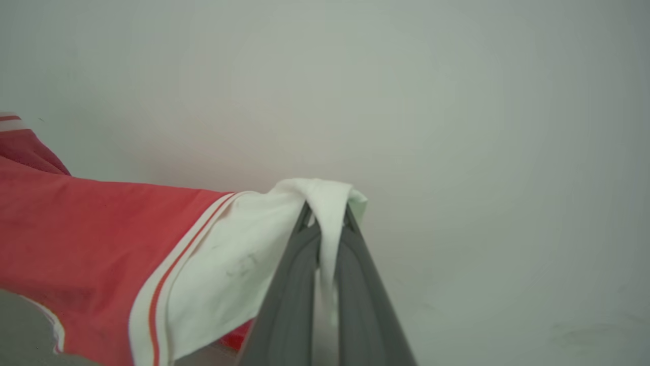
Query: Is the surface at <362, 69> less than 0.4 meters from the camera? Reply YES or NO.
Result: YES
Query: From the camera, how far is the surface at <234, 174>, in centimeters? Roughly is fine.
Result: Close to 31 centimeters.
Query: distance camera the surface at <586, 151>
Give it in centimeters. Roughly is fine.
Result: That's 22 centimeters.
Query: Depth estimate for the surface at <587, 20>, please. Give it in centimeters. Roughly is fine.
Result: It's about 18 centimeters away.
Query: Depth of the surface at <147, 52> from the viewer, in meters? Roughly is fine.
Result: The surface at <147, 52> sits about 0.27 meters away.
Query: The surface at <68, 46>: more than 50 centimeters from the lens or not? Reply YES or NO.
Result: NO
